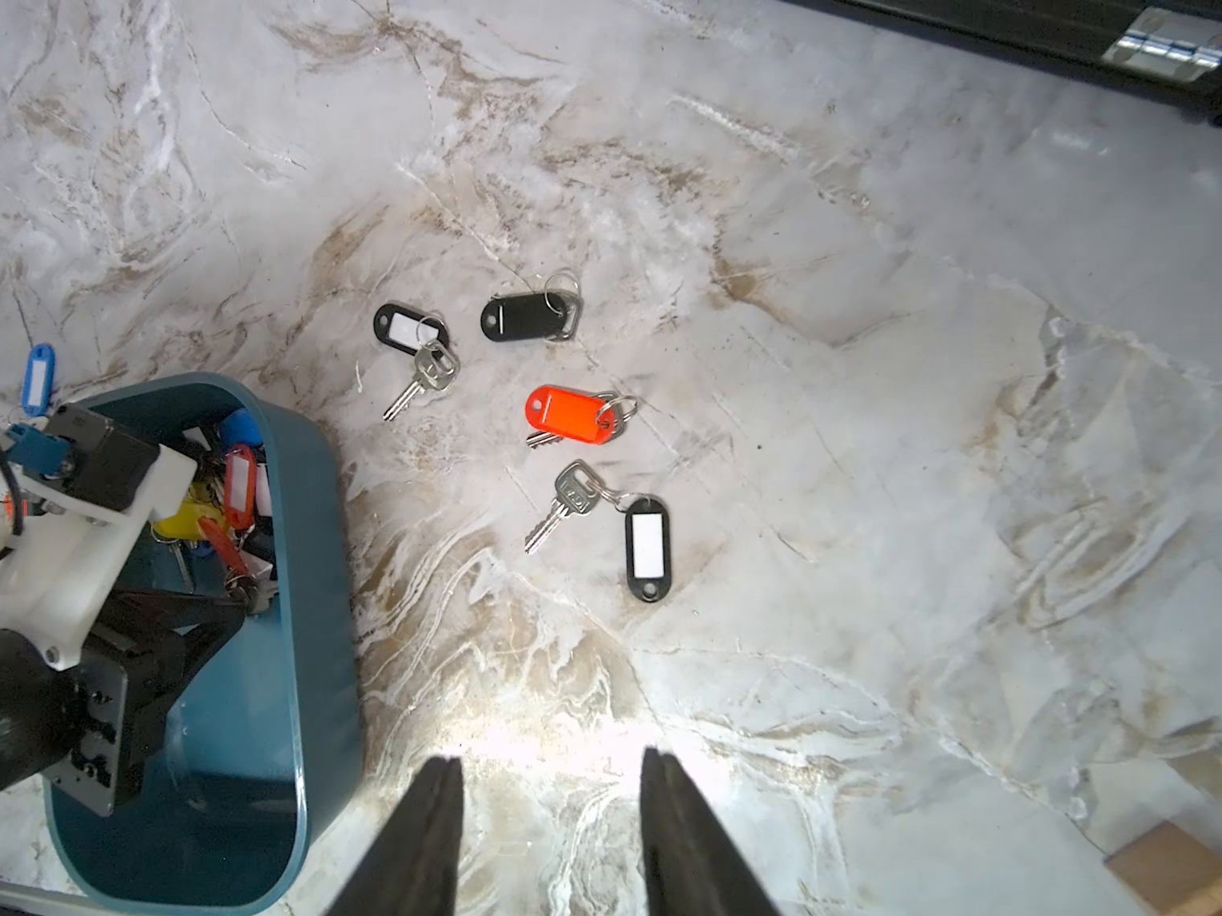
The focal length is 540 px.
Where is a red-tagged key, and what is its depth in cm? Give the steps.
Location: (572, 414)
Opposite edges: (526, 405), (616, 424)
Apparent size = √((616 - 526)² + (424 - 405)²) = 92 px
True size ≈ 4.9 cm
Distance = focal length · true size / apparent size = 540 · 4.9 / 92 = 28.8 cm
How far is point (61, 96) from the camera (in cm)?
38.5
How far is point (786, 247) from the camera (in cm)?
25.9
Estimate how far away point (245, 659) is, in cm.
32.9
